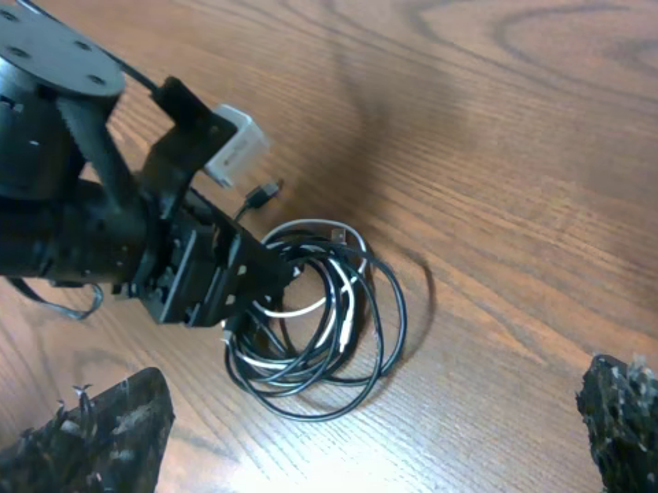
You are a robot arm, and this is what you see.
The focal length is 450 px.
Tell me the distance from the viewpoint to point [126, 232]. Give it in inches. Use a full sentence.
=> Looking through the camera, point [126, 232] is about 9.7 inches away.
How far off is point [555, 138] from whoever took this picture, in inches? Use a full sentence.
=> The distance between the lens and point [555, 138] is 13.0 inches.
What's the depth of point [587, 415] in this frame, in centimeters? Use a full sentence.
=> Point [587, 415] has a depth from the camera of 8.4 centimeters.
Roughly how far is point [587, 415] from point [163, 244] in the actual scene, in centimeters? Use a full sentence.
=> distance from point [587, 415] to point [163, 244] is roughly 23.5 centimeters
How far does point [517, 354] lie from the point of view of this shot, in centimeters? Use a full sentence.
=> The estimated depth of point [517, 354] from the camera is 29.5 centimeters.
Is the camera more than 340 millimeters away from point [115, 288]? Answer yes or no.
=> no
